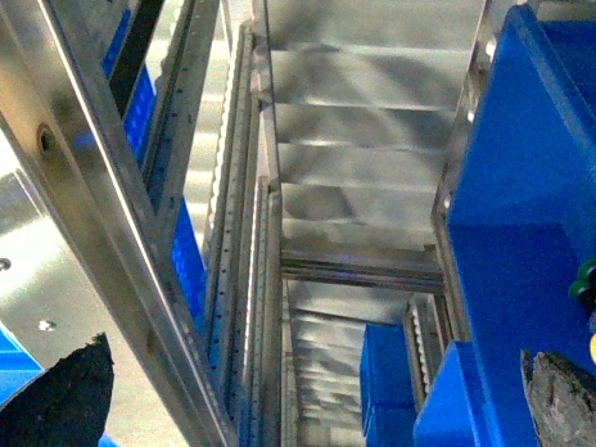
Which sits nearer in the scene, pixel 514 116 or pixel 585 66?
pixel 585 66

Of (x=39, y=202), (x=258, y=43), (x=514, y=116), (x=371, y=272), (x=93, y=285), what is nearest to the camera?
(x=39, y=202)

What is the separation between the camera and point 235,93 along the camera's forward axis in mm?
995

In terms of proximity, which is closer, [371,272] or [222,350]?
[222,350]

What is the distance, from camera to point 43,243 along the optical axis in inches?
8.73

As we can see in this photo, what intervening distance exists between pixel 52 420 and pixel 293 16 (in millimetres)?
1206

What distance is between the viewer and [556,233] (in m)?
0.741

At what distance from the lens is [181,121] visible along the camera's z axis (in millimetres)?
474

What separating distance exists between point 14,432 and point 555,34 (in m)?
0.560

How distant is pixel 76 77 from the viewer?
17.6 cm

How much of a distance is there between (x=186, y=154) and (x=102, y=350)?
1.276 ft

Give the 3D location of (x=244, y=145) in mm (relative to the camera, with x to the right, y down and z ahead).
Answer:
(-98, -142, 943)

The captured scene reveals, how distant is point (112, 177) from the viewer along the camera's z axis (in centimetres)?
20.2

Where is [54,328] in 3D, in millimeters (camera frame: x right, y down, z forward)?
(-134, 58, 272)

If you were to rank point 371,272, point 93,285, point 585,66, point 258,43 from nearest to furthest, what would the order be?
point 93,285, point 585,66, point 258,43, point 371,272

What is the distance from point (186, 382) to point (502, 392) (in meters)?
0.390

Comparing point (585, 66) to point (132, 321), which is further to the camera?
point (585, 66)

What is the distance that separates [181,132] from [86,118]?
0.288 m

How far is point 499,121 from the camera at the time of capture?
0.631 m

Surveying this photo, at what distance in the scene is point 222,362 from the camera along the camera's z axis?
63.6 cm

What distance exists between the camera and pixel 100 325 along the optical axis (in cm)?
27.5

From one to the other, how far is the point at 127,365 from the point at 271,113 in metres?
1.033

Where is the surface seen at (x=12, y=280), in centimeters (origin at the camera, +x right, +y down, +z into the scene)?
(-13.9, 2.8, 24.0)
